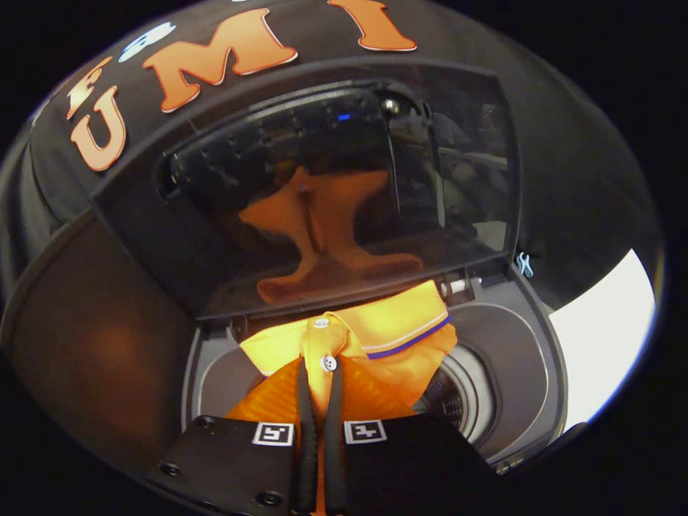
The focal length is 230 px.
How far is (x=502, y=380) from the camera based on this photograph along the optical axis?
0.120 m

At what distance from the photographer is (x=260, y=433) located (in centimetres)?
5.4

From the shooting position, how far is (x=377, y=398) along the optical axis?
8.9 centimetres

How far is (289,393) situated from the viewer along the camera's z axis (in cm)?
9.1

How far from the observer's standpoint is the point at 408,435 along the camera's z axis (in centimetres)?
5.5

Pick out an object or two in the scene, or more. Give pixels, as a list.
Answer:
- orange shirt (385, 337)
- raised lid (256, 215)
- washing machine (522, 373)

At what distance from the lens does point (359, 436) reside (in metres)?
0.057

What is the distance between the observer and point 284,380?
103 millimetres
